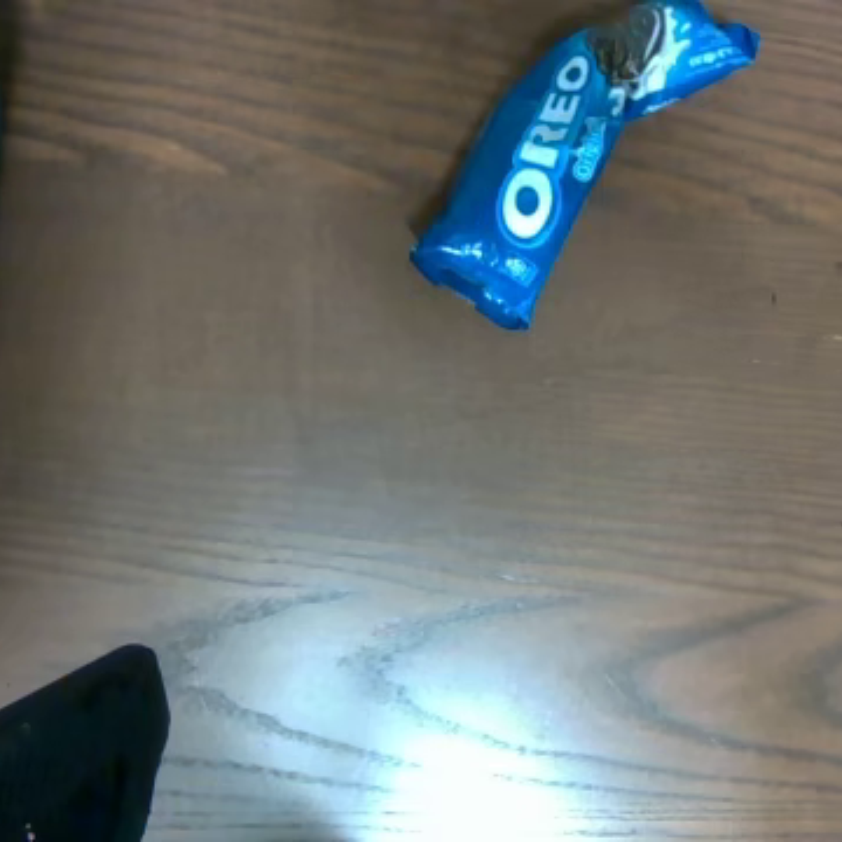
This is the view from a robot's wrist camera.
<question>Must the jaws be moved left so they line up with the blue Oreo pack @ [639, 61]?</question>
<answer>No.</answer>
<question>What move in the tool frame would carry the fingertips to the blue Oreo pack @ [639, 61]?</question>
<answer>Right 1.9 inches, then up 2.7 inches, then forward 11.0 inches.</answer>
